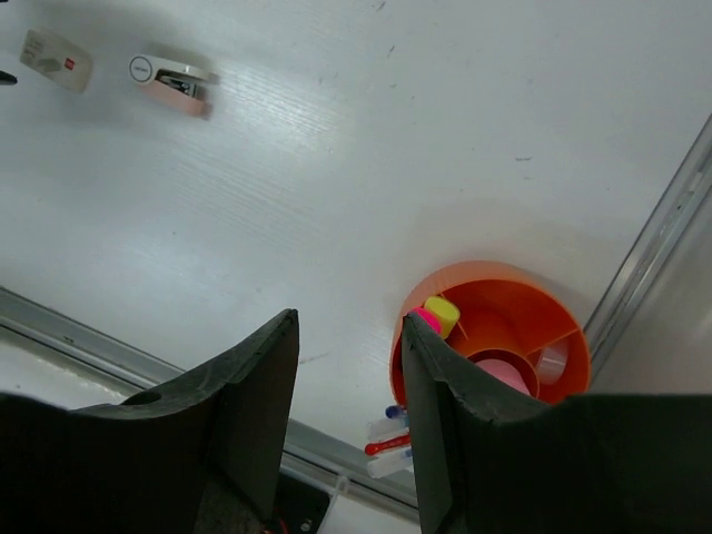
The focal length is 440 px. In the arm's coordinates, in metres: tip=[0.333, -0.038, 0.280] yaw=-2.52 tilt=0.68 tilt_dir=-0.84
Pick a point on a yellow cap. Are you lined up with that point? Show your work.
Yellow cap: at (438, 306)
Spot straight below the gripper: (386, 230)
Offset right in the image ≈ 0.043 m
Offset up in the image ≈ -0.042 m
Image right, in the arm's axes = (cos(yaw), sin(yaw)) = (cos(-2.52), sin(-2.52)) = (-0.813, -0.582)
Image up, in the arm's axes = (-sin(yaw), cos(yaw)) = (0.582, -0.813)
Move = offset right * image right + offset up * image up = 0.043 * (-0.813, -0.582) + (-0.042) * (0.582, -0.813) = (-0.059, 0.009) m
Target = tip + move = (0.333, -0.038) + (-0.059, 0.009) = (0.274, -0.029) m
Distance to move = sqrt((-0.059)^2 + 0.009^2) = 0.060 m
Lined up (within 0.02 m)? 0.060 >= 0.02, so no
